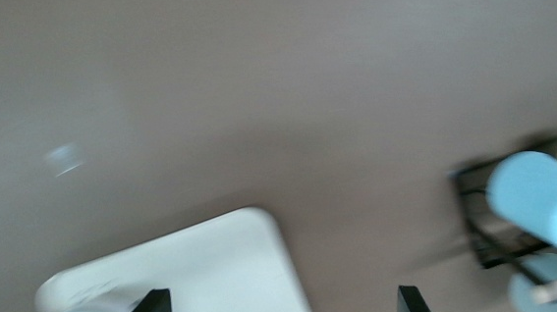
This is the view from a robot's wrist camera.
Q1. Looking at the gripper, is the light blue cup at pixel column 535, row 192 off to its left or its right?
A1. For the light blue cup at pixel column 535, row 192, it's right.

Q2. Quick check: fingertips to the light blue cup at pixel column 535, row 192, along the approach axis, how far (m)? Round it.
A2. 0.18 m along the approach axis.

